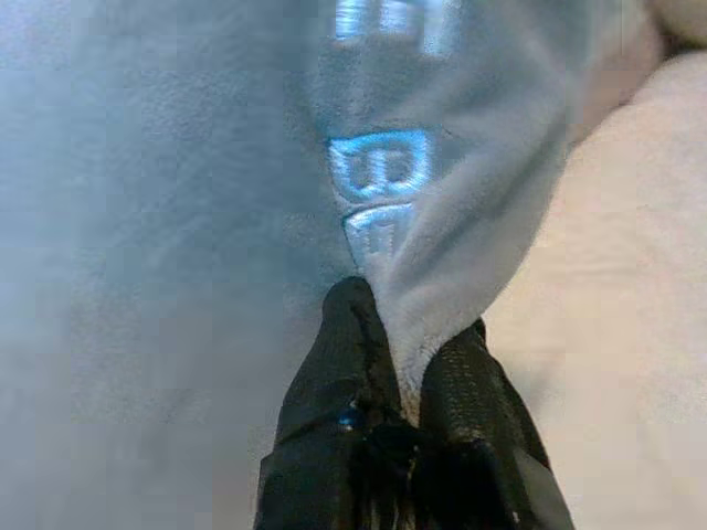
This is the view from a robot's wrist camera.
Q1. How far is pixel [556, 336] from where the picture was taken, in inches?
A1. 14.7 in

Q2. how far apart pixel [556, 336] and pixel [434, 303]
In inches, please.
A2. 13.6 in

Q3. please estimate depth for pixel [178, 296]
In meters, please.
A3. 0.106 m

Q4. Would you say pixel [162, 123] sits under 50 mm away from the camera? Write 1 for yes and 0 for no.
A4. 0

